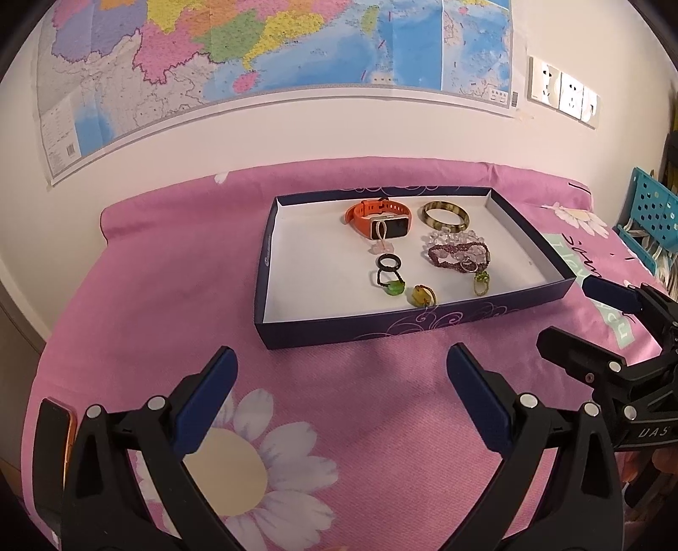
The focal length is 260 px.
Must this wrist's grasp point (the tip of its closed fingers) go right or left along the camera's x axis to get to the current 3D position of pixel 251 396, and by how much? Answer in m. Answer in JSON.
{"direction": "left", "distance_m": 0.060}

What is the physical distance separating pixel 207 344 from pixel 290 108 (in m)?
0.31

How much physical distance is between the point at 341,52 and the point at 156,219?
37.4 cm

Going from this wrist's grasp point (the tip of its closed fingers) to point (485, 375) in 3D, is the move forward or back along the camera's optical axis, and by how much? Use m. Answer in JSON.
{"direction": "back", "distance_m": 0.051}

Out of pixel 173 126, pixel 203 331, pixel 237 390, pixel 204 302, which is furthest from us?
pixel 173 126

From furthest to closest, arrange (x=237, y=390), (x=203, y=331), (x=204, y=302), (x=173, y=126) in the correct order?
(x=173, y=126) → (x=204, y=302) → (x=203, y=331) → (x=237, y=390)

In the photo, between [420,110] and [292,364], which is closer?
[292,364]

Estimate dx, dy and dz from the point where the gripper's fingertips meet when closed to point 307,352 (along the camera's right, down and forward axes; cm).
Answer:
(-2.4, 2.2, 4.9)

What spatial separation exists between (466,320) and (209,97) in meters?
0.41

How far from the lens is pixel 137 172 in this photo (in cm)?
31.5

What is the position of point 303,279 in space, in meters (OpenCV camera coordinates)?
(-0.034, 0.006, 0.231)

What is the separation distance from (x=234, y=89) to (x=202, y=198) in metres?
0.17

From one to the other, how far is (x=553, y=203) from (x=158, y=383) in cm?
68.3

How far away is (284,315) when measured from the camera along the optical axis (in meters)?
0.20

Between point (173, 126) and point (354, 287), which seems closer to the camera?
point (354, 287)

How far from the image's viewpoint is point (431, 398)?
150 mm

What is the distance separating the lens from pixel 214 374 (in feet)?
0.28

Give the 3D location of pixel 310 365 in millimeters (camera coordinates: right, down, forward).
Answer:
(-21, 64, 172)

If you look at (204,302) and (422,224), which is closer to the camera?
(204,302)

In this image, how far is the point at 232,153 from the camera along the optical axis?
0.33 meters

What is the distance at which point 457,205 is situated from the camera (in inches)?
12.67

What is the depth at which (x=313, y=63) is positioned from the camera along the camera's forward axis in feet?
0.85

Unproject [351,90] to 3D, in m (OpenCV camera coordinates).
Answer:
(0.013, -0.250, 0.291)

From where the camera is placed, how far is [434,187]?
1.008ft

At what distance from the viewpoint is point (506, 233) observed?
0.28 m

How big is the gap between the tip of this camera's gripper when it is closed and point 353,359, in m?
0.05

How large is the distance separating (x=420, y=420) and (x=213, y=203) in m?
0.37
